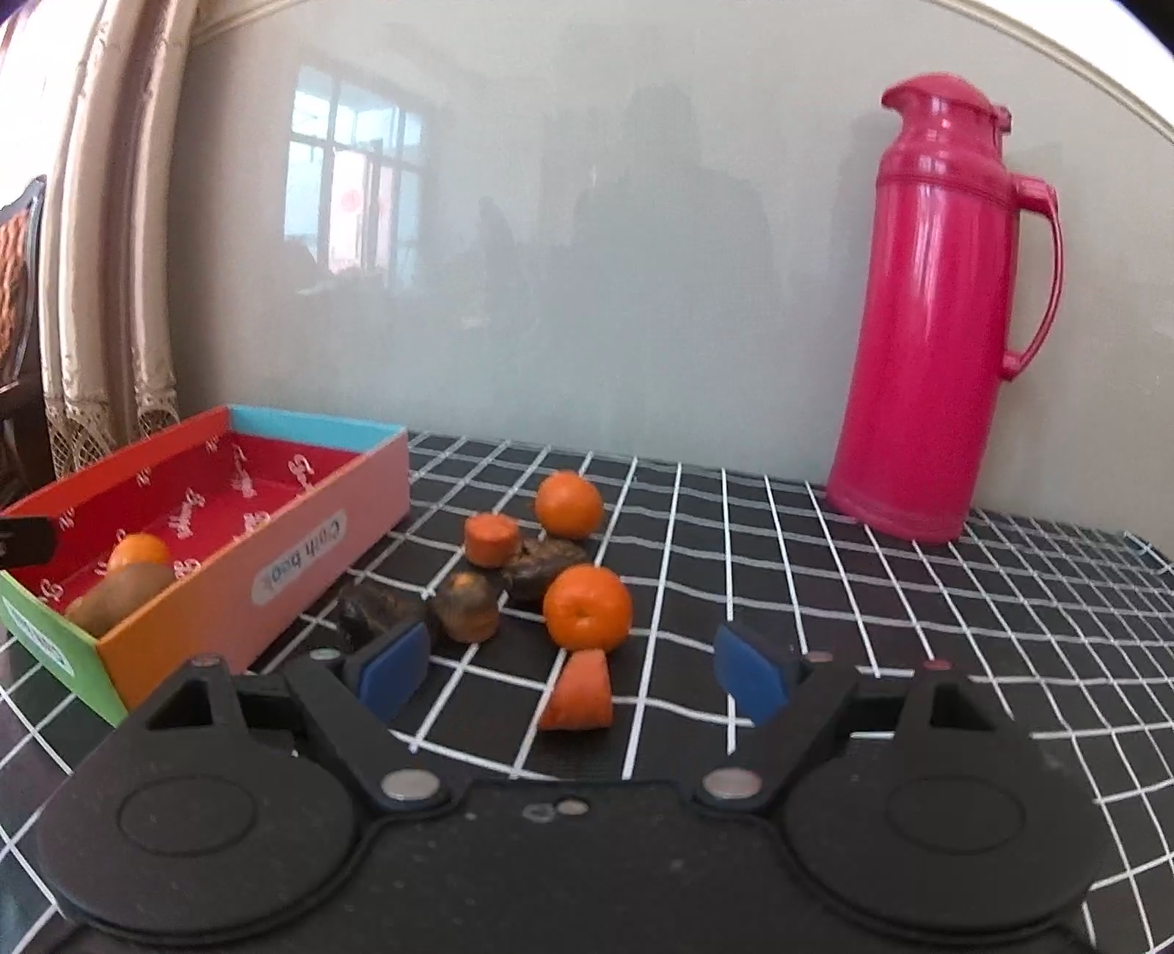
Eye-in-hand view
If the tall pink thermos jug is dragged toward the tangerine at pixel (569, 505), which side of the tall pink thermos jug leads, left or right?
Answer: Left.
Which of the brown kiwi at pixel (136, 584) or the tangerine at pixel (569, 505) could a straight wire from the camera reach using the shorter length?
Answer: The brown kiwi.
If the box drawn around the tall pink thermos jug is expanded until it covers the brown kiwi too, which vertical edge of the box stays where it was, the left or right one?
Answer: Right.
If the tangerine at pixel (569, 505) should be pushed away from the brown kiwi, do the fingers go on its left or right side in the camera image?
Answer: Left.
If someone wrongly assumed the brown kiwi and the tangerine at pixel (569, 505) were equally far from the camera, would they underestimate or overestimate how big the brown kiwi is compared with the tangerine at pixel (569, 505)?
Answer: Overestimate.
